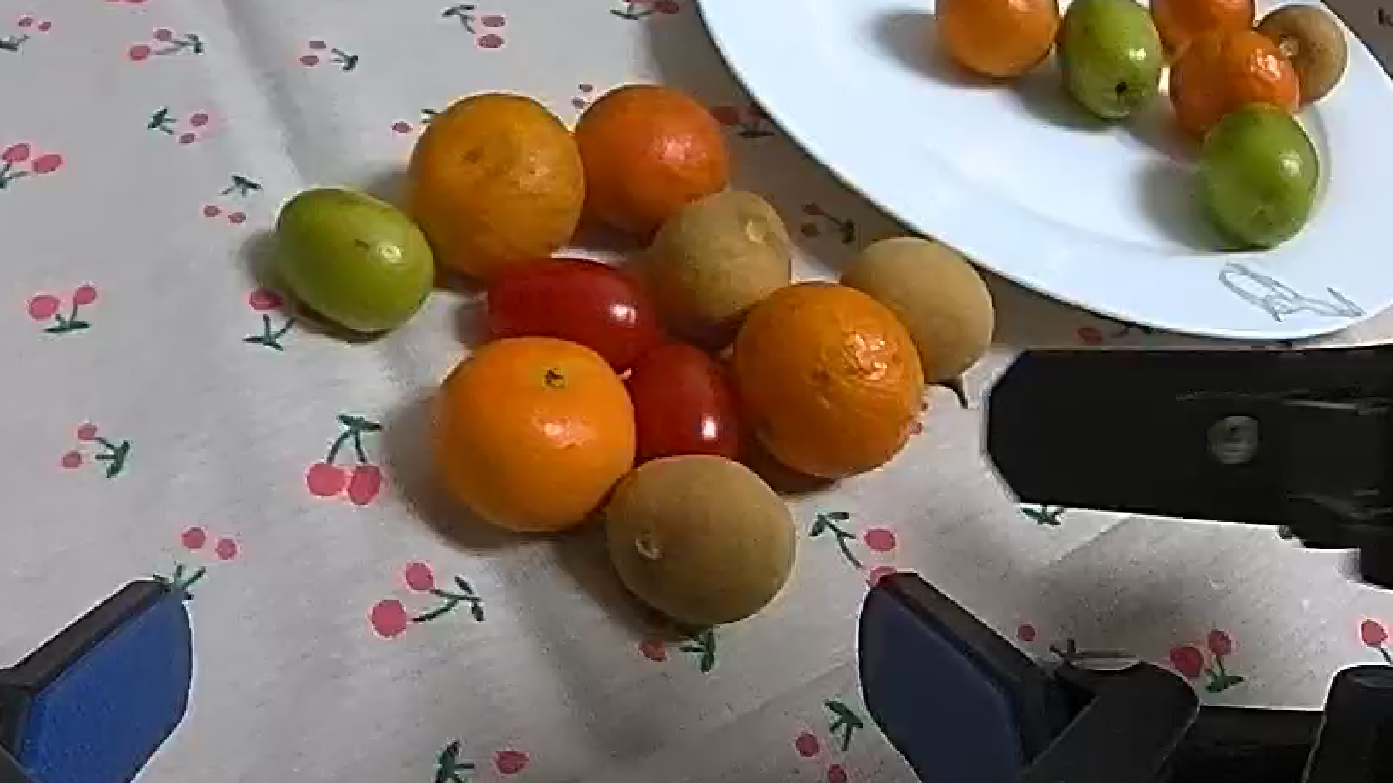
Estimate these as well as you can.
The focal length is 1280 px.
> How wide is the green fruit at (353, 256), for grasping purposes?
I'd put it at 3.0 cm.
